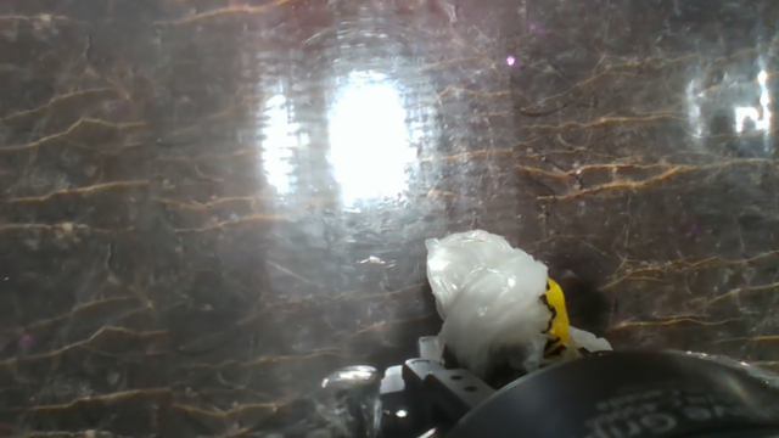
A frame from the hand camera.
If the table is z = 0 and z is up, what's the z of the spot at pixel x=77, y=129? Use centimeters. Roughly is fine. Approximately 0 cm.
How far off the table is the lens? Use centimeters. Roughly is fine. Approximately 39 cm.
